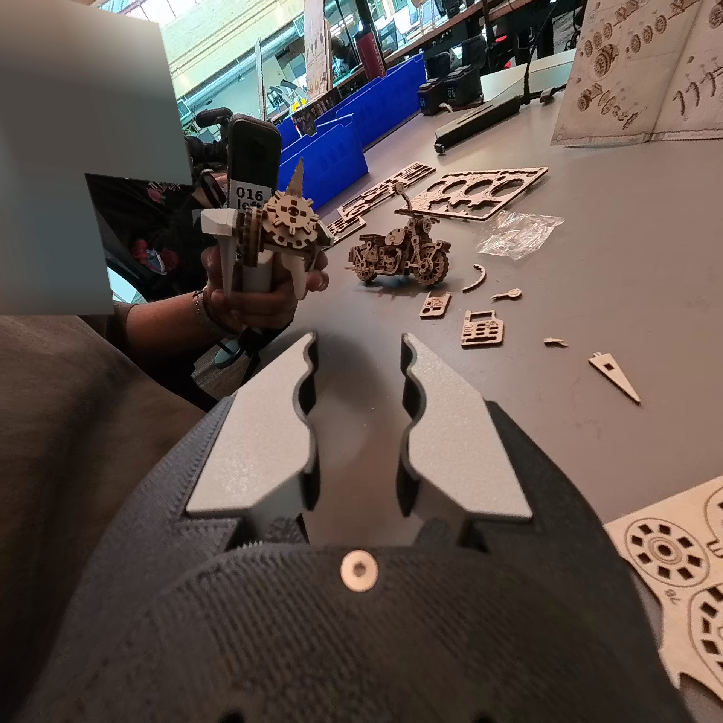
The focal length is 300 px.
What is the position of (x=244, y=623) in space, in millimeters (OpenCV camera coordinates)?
(-17, 38, 44)

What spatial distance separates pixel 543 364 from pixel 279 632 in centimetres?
19.4

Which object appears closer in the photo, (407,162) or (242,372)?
(407,162)

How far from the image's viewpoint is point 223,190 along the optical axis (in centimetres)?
99.2

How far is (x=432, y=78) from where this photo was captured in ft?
2.311

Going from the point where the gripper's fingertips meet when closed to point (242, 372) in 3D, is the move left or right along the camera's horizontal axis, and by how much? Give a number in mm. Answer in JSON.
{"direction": "left", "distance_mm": 703}

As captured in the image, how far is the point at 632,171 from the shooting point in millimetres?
267

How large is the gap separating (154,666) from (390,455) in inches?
6.40

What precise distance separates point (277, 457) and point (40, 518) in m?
0.186

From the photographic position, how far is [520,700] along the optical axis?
38mm

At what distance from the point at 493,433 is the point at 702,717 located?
0.359 ft

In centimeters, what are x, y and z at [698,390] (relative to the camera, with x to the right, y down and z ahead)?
(15.9, 1.4, 14.3)

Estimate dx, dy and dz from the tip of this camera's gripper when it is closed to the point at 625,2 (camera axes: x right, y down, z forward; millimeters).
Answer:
(228, -296, 110)

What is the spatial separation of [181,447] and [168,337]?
13.07 inches

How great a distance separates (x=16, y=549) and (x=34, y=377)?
0.361 feet

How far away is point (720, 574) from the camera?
10.4 centimetres

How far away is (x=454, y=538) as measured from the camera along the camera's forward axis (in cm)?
6.6

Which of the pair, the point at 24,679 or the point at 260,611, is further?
the point at 24,679

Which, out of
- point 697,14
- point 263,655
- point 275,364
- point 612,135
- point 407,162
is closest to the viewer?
point 263,655

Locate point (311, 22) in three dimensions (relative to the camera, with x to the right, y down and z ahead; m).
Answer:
(-0.176, -1.205, 1.077)

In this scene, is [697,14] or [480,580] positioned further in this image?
[697,14]

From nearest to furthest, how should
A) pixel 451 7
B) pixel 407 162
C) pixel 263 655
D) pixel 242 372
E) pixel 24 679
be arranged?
pixel 263 655, pixel 24 679, pixel 407 162, pixel 242 372, pixel 451 7

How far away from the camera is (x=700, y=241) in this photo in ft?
0.632

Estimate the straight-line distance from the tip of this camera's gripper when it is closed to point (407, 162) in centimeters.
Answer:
57.2

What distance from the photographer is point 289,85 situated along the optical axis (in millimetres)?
4237

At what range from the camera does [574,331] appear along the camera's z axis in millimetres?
193

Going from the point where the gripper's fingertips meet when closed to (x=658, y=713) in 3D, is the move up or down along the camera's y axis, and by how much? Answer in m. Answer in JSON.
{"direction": "down", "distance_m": 0.060}
